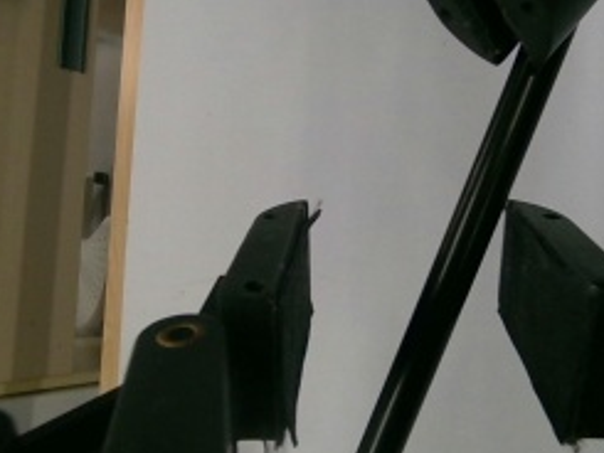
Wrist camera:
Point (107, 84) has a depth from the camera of 214.3 cm.
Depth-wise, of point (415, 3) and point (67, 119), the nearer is point (415, 3).
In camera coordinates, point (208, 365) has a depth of 6.6 cm.
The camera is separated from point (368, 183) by 23.6 cm.
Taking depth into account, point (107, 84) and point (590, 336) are 229.2 cm apart.
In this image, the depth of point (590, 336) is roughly 6.7 cm.
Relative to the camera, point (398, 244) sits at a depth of 22.0 cm.
